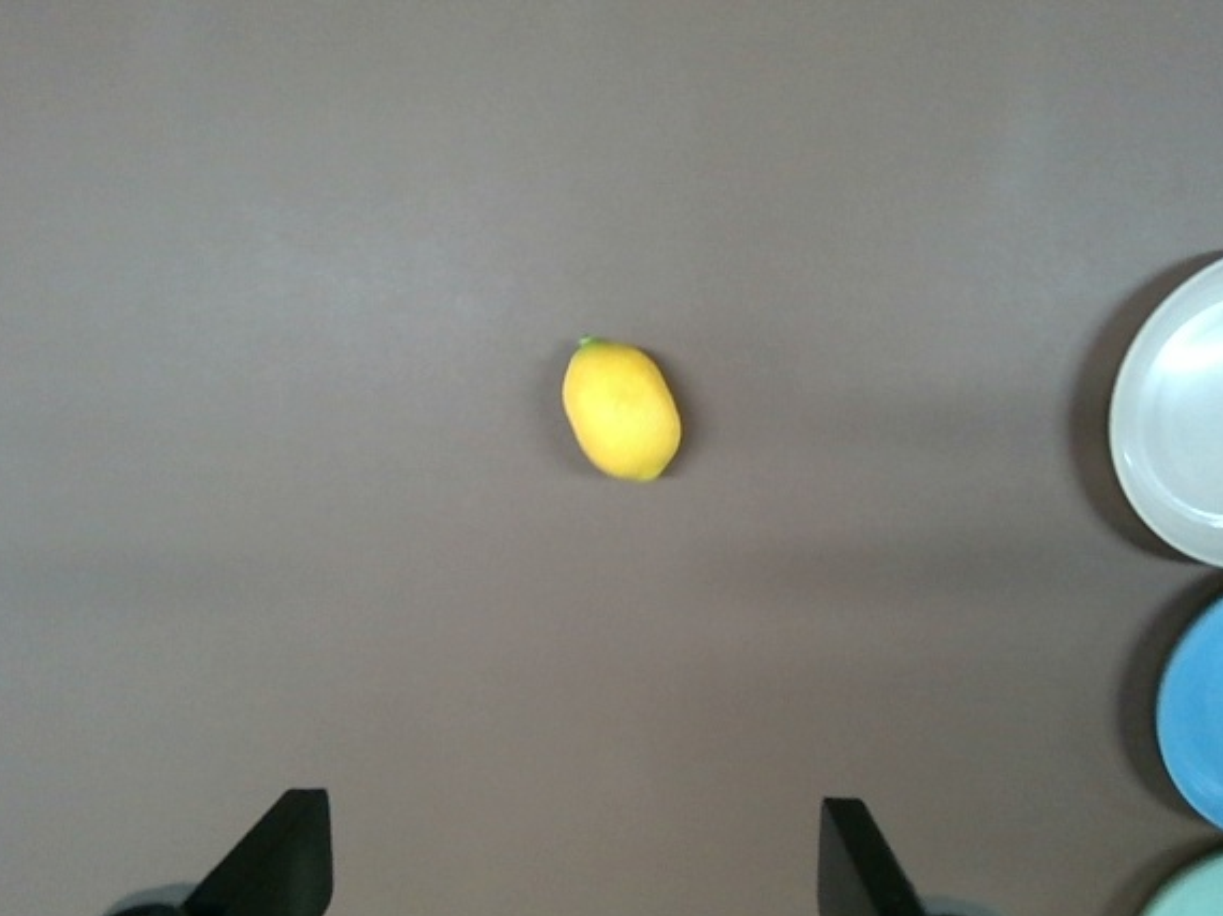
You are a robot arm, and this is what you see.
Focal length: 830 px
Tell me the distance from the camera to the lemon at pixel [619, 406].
approx. 18.7 inches
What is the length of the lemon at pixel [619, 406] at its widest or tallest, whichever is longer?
approx. 3.7 inches
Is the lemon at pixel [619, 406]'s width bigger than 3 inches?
nope
